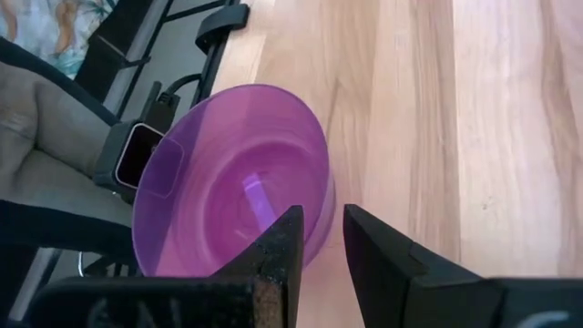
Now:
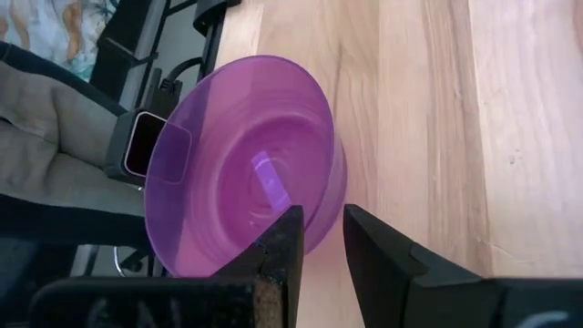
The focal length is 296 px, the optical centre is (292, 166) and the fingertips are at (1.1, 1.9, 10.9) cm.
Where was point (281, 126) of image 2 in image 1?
[273, 150]
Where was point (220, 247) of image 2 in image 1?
[202, 261]
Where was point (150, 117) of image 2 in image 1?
[146, 129]
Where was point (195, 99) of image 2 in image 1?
[192, 118]
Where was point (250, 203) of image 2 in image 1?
[238, 223]
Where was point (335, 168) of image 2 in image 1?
[329, 193]
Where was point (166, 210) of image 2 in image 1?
[152, 221]
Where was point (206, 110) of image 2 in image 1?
[200, 129]
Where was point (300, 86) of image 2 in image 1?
[295, 115]
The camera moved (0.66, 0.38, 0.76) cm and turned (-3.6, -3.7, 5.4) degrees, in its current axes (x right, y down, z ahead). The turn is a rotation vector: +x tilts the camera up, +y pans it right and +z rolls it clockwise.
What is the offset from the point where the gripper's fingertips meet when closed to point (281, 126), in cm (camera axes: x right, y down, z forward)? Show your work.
Same point in image 1: (273, 150)
Lens distortion: small
Without the rotation = (273, 150) rotated by (3.6, 3.7, -5.4) degrees = (290, 132)
Shift in x = 290 − 281 = 9 px, too small to triangulate
Depth ≈ 19.1 cm
Right of the camera = (x − centre x) × depth ÷ focal length = (281 − 292) × 19.1 ÷ 296 = -0.7 cm
Down from the camera = (y − centre y) × depth ÷ focal length = (126 − 166) × 19.1 ÷ 296 = -2.6 cm
From the fingertips = (right, down, depth) − fingertips = (-0.7, -2.6, 19.1) − (1.1, 1.9, 10.9) = (-1.8, -4.5, 8.2) cm
Between the fingers? no
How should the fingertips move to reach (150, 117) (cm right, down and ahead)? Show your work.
Same point in image 1: (146, 129)
Lens distortion: small
Without the rotation = (146, 129) rotated by (3.6, 3.7, -5.4) degrees = (164, 124)
Shift in x = 164 − 150 = 14 px
Pixels from centre = 164 − 292 = -128 px
Depth = (focal length × move right − pixels from centre × move ahead) ÷ shift = (296 × 0.66 − (-128) × 0.76) ÷ 14 = (195.36 − (-97.28)) ÷ 14 = 292.64 ÷ 14 = 20.9 cm
Right of the camera = (x − centre x) × depth ÷ focal length = (150 − 292) × 20.9 ÷ 296 = -10.0 cm
Down from the camera = (y − centre y) × depth ÷ focal length = (117 − 166) × 20.9 ÷ 296 = -3.5 cm
From the fingertips = (right, down, depth) − fingertips = (-10.0, -3.5, 20.9) − (1.1, 1.9, 10.9) = (-11.1, -5.4, 10.0) cm
Between the fingers? no
